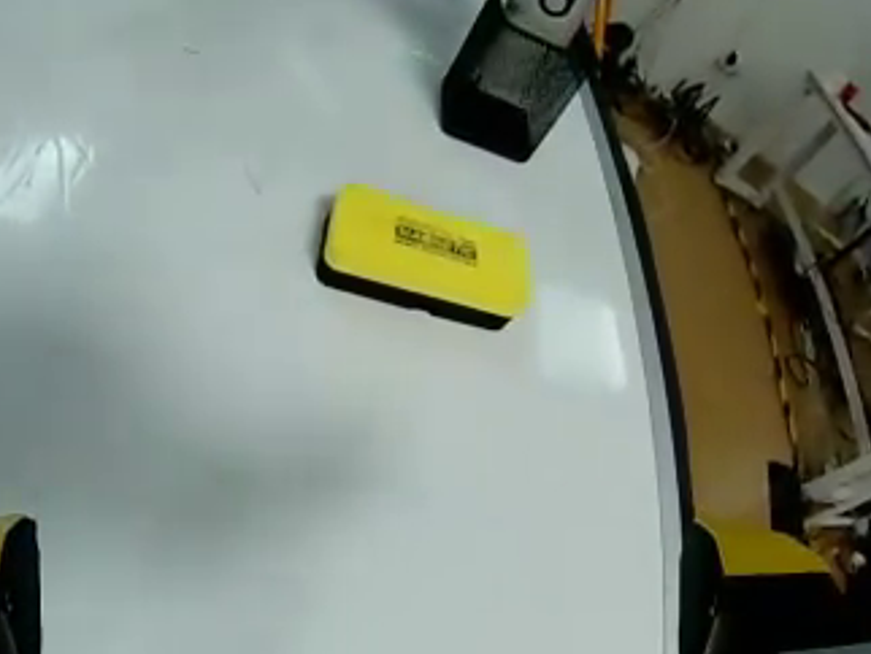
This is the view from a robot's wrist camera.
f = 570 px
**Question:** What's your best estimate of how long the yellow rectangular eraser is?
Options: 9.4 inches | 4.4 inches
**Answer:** 4.4 inches

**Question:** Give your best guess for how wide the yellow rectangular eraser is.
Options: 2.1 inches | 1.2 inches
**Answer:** 2.1 inches

